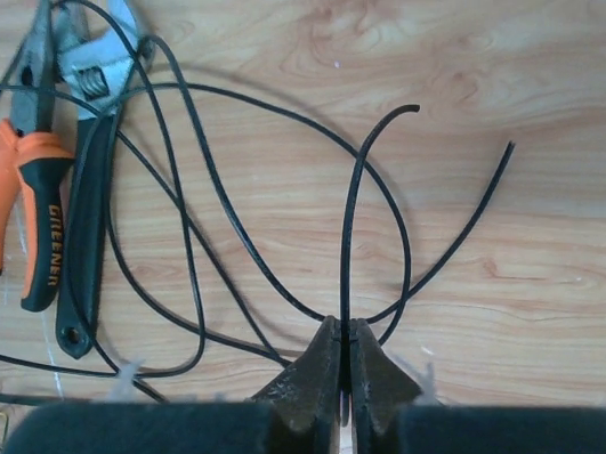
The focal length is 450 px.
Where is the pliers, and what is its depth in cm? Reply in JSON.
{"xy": [29, 163], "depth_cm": 21.7}
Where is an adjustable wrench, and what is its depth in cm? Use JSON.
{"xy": [95, 66], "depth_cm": 21.3}
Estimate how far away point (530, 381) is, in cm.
19.0
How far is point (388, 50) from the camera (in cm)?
18.7
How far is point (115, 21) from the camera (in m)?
0.207
